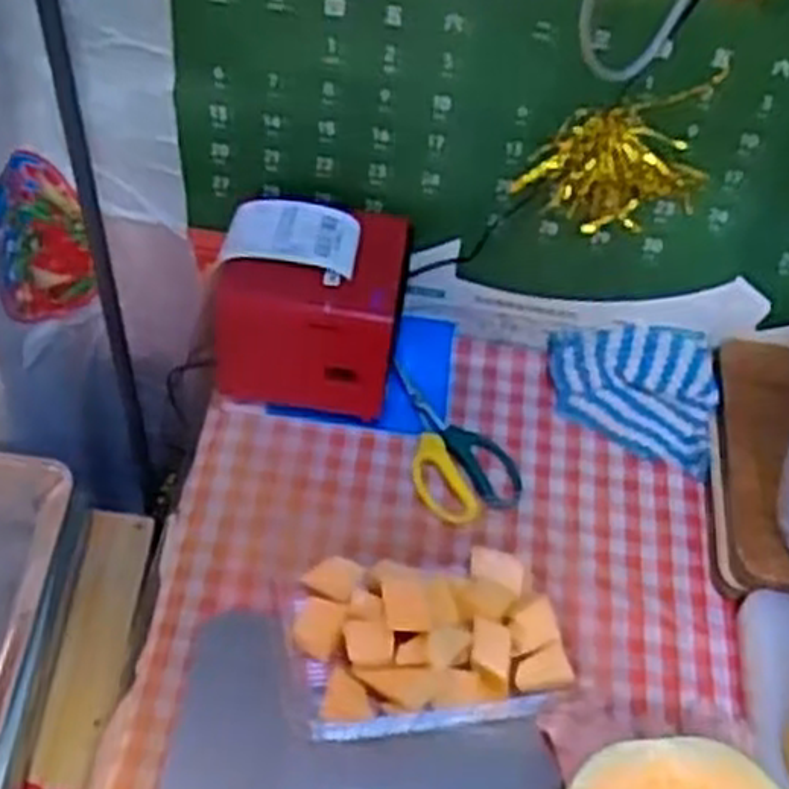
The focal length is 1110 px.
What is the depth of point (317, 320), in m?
0.749
